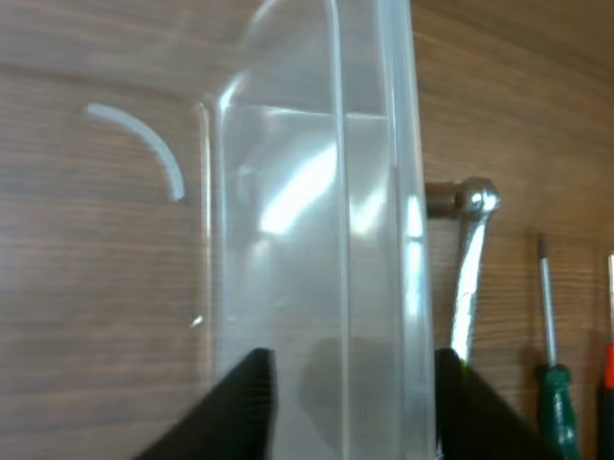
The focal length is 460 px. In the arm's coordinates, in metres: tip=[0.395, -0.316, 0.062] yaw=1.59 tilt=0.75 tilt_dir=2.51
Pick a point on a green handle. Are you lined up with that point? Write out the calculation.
Green handle: at (554, 376)
Spot straight below the gripper: (253, 326)
Offset right in the image ≈ 0.143 m
Offset up in the image ≈ -0.031 m
Image right, in the arm's axes = (cos(yaw), sin(yaw)) = (cos(1.59), sin(1.59)) = (-0.019, 1.000)
Image up, in the arm's axes = (-sin(yaw), cos(yaw)) = (-1.000, -0.019)
Move = offset right × image right + offset up × image up = 0.143 × (-0.019, 1.000) + (-0.031) × (-1.000, -0.019) = (0.028, 0.144) m
Target = tip + move = (0.395, -0.316) + (0.028, 0.144) = (0.423, -0.172) m
Distance to move = √(0.028² + 0.144²) = 0.147 m
Lined up (within 0.02 m)? 0.147 ≥ 0.02, so no
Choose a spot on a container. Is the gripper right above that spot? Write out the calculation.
Container: at (168, 196)
Spot straight below the gripper: (253, 326)
Offset right in the image ≈ -0.030 m
Offset up in the image ≈ 0.044 m
Image right, in the arm's axes = (cos(yaw), sin(yaw)) = (cos(1.59), sin(1.59)) = (-0.019, 1.000)
Image up, in the arm's axes = (-sin(yaw), cos(yaw)) = (-1.000, -0.019)
Move = offset right × image right + offset up × image up = -0.030 × (-0.019, 1.000) + 0.044 × (-1.000, -0.019) = (-0.043, -0.031) m
Target = tip + move = (0.395, -0.316) + (-0.043, -0.031) = (0.352, -0.347) m
Distance to move = √((-0.043)² + (-0.031)²) = 0.053 m
Lined up (within 0.02 m)? 0.053 ≥ 0.02, so no
